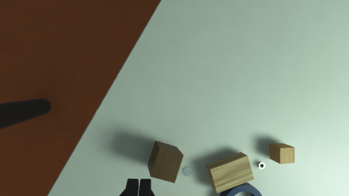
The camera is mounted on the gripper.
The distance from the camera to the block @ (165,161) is 44 cm.
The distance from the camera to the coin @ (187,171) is 51 cm.
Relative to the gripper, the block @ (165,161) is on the right.
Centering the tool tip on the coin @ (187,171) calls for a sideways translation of 9 cm right.
